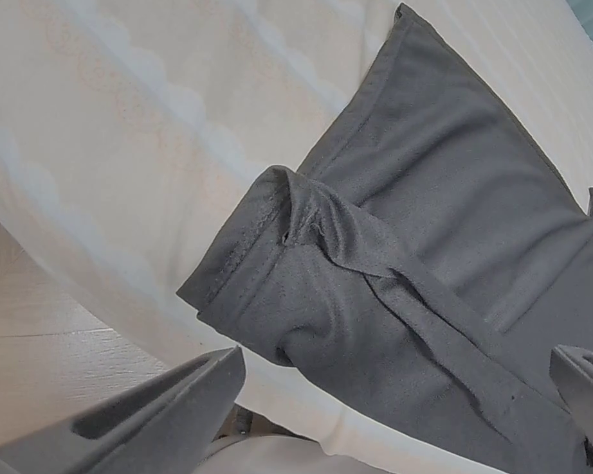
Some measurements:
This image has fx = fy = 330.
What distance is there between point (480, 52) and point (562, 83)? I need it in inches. approximately 12.3 in
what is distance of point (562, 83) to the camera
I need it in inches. approximately 17.5 in
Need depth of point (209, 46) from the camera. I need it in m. approximately 0.175 m
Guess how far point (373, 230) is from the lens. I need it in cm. approximately 18.4 cm
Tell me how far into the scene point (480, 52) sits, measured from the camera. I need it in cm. approximately 31.1 cm
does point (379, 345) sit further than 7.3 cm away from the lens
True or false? true
